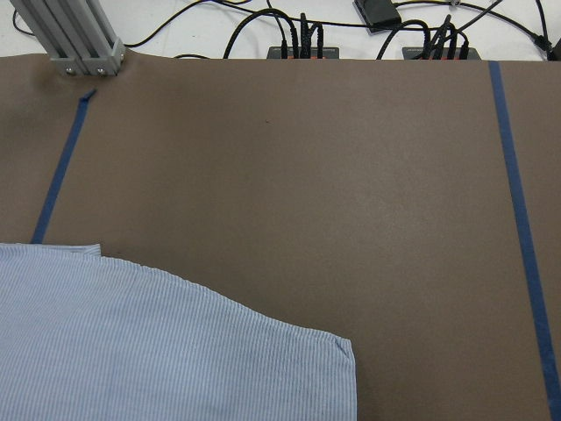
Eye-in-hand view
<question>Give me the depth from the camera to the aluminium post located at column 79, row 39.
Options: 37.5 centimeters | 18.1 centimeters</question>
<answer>37.5 centimeters</answer>
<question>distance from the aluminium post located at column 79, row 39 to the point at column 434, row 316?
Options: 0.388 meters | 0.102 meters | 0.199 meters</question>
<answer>0.388 meters</answer>
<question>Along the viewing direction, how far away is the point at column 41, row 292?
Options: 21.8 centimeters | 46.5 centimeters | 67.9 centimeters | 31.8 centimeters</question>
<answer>31.8 centimeters</answer>
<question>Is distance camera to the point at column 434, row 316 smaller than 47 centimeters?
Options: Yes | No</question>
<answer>Yes</answer>
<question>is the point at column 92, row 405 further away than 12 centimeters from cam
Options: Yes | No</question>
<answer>Yes</answer>
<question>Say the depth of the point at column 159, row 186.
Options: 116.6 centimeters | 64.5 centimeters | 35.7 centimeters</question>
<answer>35.7 centimeters</answer>
